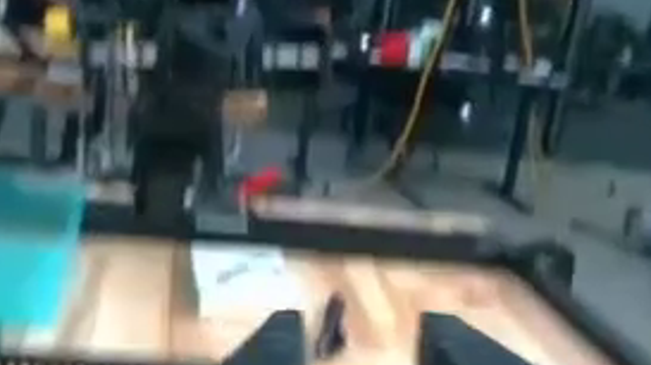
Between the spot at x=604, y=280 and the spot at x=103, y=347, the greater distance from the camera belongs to the spot at x=604, y=280.
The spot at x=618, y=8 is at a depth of 14ft.
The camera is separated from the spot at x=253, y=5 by 2ft.
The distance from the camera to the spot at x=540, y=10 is 14ft.
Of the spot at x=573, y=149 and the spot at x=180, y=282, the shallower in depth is the spot at x=180, y=282.
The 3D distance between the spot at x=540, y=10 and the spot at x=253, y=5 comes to 13ft.
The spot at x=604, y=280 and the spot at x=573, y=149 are 4ft apart.
